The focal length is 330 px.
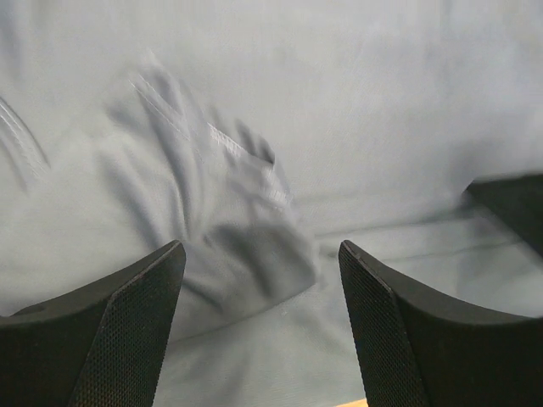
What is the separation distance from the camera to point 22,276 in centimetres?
15.3

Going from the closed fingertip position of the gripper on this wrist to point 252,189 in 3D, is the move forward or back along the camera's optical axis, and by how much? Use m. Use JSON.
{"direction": "forward", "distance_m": 0.045}

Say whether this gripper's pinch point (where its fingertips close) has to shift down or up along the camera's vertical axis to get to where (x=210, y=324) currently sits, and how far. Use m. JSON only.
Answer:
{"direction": "down", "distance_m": 0.045}

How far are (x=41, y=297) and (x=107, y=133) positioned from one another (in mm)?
85

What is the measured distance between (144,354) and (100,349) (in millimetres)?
29

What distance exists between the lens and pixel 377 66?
0.764 feet

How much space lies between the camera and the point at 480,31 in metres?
0.28

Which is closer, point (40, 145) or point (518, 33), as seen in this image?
point (40, 145)

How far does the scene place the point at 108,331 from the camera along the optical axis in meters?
0.08

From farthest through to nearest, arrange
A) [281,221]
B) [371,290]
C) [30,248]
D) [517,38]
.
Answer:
[517,38]
[281,221]
[30,248]
[371,290]

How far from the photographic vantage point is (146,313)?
0.353ft

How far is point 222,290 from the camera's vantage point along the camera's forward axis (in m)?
0.18

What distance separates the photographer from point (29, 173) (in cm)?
15.7

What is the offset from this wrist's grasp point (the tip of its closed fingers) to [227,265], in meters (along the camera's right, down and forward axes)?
(-0.019, 0.014, 0.037)

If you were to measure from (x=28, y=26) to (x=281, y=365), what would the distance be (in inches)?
8.76

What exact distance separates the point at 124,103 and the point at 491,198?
22.8 centimetres

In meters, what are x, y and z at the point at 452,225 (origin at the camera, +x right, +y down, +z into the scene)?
(0.135, 0.013, 0.248)

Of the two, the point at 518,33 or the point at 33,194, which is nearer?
the point at 33,194

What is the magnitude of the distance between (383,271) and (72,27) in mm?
189

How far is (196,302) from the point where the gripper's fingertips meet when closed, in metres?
0.06

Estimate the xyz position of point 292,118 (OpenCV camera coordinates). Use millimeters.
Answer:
(12, -56, 207)

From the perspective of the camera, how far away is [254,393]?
187 millimetres

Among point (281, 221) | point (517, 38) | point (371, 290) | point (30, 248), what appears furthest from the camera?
point (517, 38)

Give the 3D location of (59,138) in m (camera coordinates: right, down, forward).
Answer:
(-0.106, -0.034, 0.162)

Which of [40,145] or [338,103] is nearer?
[40,145]

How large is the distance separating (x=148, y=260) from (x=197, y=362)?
8.7 cm

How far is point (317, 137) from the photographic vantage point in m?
0.21
